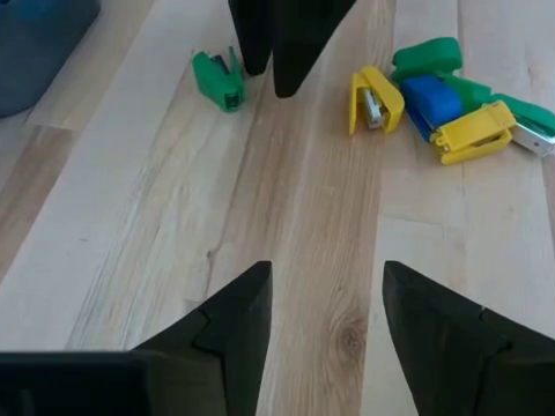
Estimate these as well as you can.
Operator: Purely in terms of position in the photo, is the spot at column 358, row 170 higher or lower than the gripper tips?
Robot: higher
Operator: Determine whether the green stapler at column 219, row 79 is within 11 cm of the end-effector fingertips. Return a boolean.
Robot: false
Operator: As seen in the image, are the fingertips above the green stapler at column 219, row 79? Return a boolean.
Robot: false
